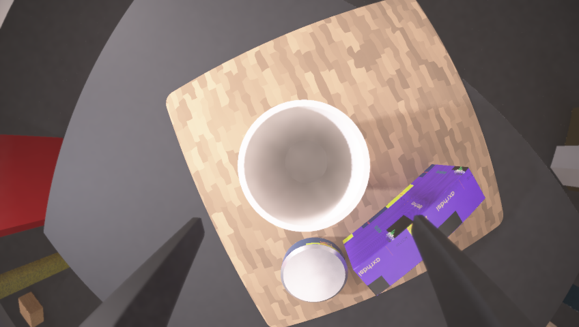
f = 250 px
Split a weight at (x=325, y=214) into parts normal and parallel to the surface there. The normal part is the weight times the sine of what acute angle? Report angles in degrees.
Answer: 2
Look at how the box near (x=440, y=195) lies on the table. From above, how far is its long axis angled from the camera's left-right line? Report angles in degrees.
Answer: 40
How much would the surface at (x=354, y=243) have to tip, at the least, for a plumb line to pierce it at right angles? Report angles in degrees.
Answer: 90
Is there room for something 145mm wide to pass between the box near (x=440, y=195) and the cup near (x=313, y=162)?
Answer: no
